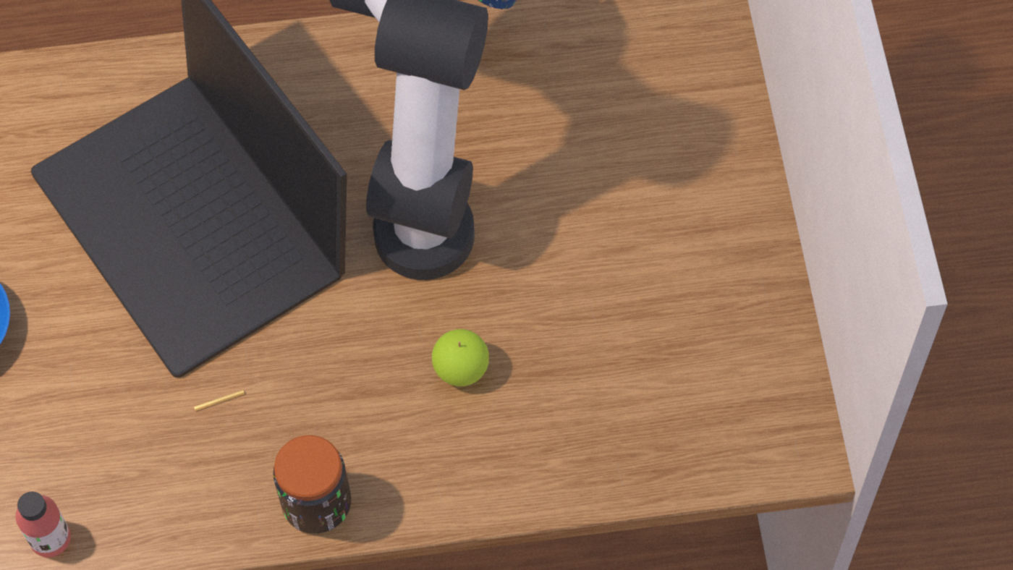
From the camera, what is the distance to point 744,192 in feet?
8.702

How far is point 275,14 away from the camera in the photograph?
3.661 m

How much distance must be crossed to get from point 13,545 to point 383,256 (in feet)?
1.812

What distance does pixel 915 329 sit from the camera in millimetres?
2078

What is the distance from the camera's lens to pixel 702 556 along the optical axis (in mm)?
3198

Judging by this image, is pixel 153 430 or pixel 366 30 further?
pixel 366 30

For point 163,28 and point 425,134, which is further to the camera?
point 163,28

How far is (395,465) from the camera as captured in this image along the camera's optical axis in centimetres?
248.9

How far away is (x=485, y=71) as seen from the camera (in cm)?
274.0

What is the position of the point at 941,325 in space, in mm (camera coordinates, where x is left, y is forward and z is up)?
(-685, 3371, -64)

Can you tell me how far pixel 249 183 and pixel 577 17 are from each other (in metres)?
0.483

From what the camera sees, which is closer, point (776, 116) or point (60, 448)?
point (60, 448)

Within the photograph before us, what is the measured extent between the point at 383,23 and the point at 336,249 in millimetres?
335

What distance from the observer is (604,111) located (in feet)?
8.890

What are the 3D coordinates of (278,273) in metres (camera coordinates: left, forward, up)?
(0.277, 2.595, 0.014)

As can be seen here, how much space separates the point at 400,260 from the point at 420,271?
2.8 centimetres

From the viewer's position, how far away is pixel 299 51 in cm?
275.8
